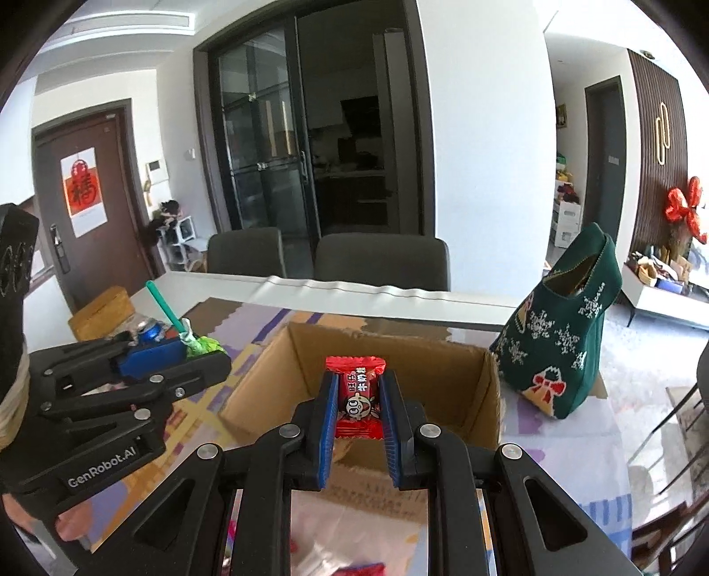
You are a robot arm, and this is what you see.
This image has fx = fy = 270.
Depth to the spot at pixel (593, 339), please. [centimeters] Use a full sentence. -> The distance between the lens and the spot at pixel (593, 339) is 25.4 cm.
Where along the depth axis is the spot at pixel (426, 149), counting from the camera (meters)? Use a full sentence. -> From the viewpoint of this photo, the spot at pixel (426, 149) is 1.077 m away.
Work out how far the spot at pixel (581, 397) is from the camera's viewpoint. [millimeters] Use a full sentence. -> The spot at pixel (581, 397) is at a depth of 265 mm.
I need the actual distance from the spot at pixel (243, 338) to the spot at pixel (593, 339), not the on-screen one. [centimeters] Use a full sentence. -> Measured point to point, the spot at pixel (243, 338) and the spot at pixel (593, 339) are 62.1 cm apart.
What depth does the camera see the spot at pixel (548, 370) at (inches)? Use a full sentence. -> The camera sees the spot at pixel (548, 370) at a depth of 11.1 in.
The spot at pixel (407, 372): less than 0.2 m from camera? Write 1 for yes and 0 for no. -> 0
